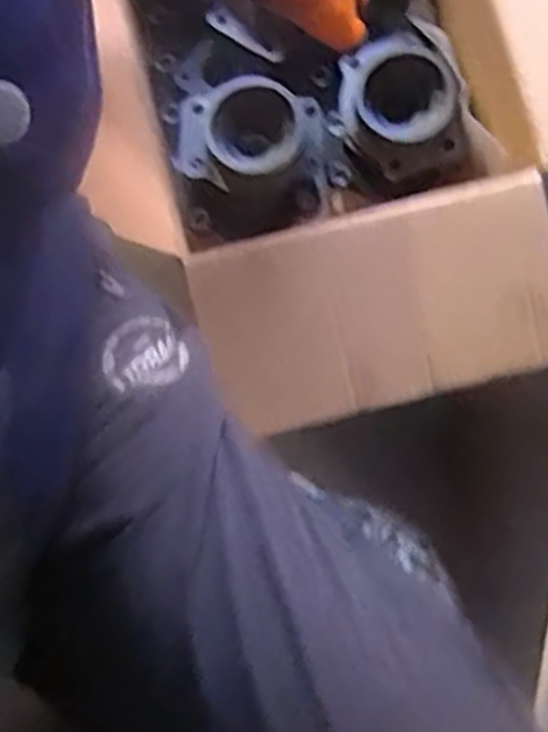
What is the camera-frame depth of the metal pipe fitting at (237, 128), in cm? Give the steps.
Edge pixels: (177, 128), (319, 128)
Physical span across the view ≈ 12.4 cm
Span in pixels = 319 - 177 = 142 px
Focal length ≈ 890 px
Depth = focal length · physical span / span in pixels = 890 · 12.4 / 142 = 77.7 cm
